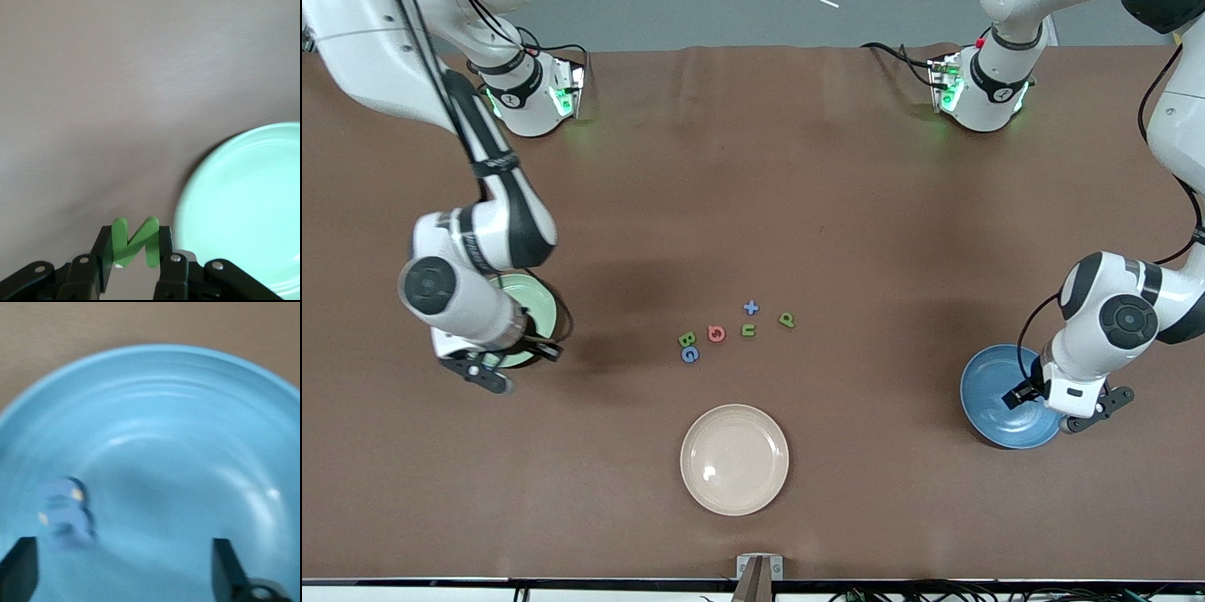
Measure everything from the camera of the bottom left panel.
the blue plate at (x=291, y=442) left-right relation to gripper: Right
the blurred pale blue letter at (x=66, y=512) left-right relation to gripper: Left
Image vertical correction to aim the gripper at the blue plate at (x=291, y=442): Up
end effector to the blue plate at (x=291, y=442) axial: 0.5 inches
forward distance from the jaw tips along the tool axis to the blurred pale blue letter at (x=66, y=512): 0.7 inches
